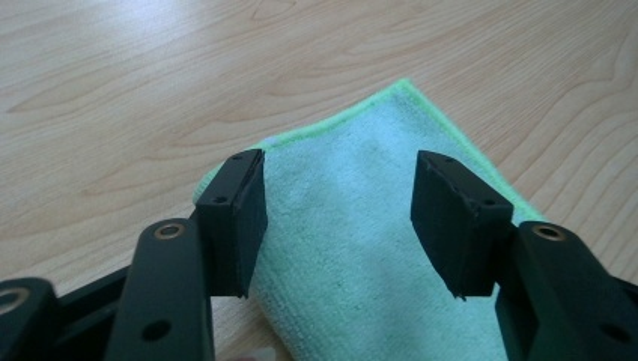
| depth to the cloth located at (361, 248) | 122mm |
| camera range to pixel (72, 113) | 148mm |
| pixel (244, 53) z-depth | 177mm |
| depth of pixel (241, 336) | 118mm |
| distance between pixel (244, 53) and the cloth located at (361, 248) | 123mm |
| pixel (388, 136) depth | 156mm |
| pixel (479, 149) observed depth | 170mm |
